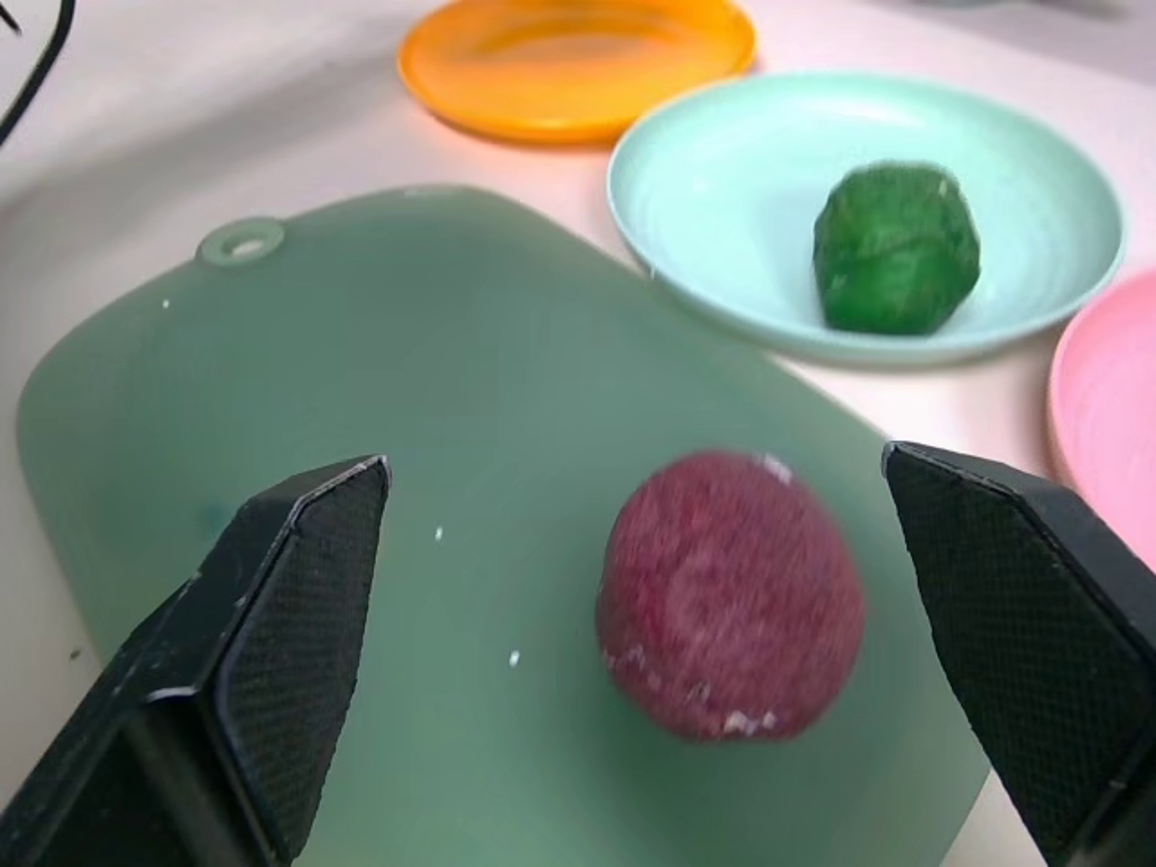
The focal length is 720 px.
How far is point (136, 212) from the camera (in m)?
0.330
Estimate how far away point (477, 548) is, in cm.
19.9
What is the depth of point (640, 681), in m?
0.140
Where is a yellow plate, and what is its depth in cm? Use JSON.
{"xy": [528, 71], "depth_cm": 40.1}
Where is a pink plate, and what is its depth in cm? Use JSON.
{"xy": [1102, 389], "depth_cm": 21.5}
